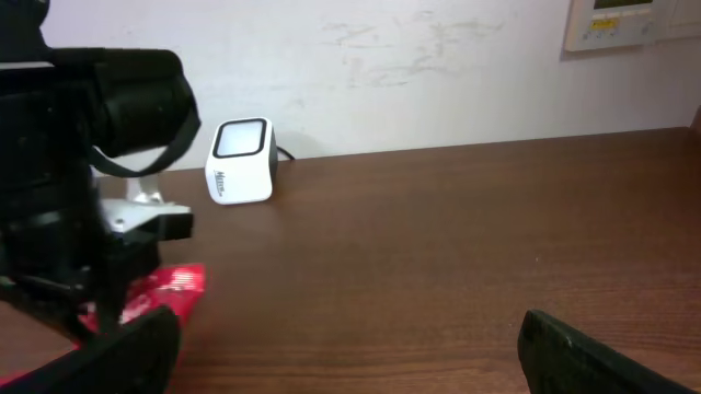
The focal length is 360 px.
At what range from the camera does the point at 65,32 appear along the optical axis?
1.770ft

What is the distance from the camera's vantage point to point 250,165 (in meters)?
0.487

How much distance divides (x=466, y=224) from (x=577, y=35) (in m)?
0.390

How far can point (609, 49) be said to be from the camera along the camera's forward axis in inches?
22.41

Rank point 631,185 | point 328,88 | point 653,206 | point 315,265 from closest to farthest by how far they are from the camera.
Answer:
point 315,265
point 653,206
point 631,185
point 328,88

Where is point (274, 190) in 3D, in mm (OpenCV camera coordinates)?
(-110, -7, 539)

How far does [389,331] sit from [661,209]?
0.363m

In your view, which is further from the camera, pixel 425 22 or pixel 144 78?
pixel 425 22

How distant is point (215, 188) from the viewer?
49.8 centimetres

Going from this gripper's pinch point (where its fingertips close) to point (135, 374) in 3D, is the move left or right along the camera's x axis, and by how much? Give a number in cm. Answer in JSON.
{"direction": "left", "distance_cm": 4.6}

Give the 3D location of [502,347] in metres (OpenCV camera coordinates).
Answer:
(0.120, 0.117, 0.273)

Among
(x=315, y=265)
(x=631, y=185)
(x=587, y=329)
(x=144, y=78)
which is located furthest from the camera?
(x=631, y=185)

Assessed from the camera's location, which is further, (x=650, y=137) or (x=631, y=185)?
(x=650, y=137)

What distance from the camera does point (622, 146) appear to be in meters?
0.570

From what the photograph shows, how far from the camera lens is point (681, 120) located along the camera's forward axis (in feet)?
2.081

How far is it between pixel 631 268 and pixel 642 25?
447 millimetres

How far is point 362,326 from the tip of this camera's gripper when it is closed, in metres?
0.222

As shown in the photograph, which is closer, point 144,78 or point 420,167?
point 144,78

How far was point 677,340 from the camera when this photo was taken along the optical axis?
264 mm

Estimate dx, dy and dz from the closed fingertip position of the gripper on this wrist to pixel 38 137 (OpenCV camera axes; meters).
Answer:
(-0.165, -0.066, 0.094)

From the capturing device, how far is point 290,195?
52.3 centimetres

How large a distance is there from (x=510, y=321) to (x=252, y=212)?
1.114 ft

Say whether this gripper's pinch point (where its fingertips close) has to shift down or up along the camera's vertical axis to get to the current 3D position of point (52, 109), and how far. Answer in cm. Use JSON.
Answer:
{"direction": "up", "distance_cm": 8.1}

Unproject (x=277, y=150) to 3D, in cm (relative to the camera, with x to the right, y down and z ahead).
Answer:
(-12.5, -8.1, 63.8)

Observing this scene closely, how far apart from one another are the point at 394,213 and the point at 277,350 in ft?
0.740

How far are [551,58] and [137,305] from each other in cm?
66.1

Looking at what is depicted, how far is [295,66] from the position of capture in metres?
0.568
